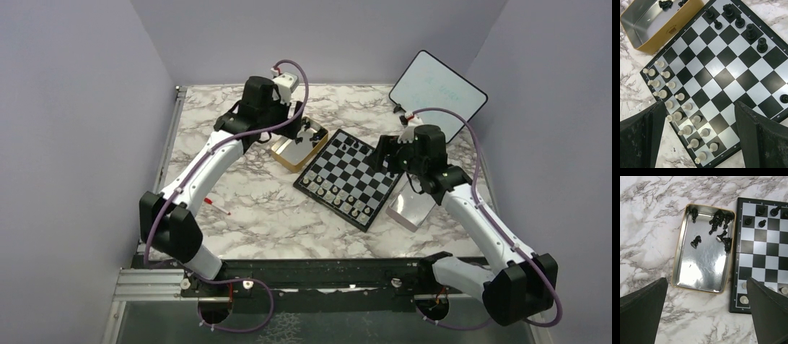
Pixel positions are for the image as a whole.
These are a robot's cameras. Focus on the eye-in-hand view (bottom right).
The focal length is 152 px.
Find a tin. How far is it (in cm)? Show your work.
Location: (704, 267)
Endpoints: (698, 290), (712, 207)
Apparent span = sqrt((712 - 698)**2 + (290 - 207)**2) = 84 px
Physical span ~ 19.8 cm
Distance from the camera = focal length * physical span / apparent span = 152 * 19.8 / 84 = 35.8 cm
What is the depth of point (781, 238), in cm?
37.3
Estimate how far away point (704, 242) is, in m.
0.38
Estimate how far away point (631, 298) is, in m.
0.09
